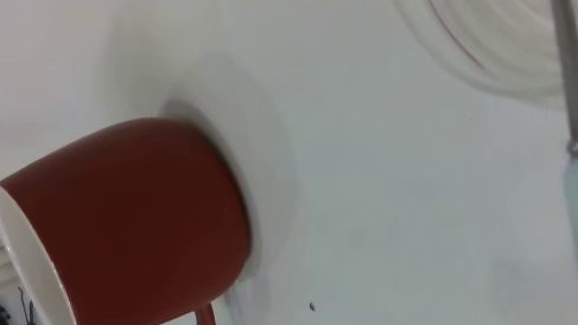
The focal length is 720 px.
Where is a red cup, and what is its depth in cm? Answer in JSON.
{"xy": [124, 225], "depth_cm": 29.3}
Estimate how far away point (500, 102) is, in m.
0.19
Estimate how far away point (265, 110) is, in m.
0.28
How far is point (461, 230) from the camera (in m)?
0.22
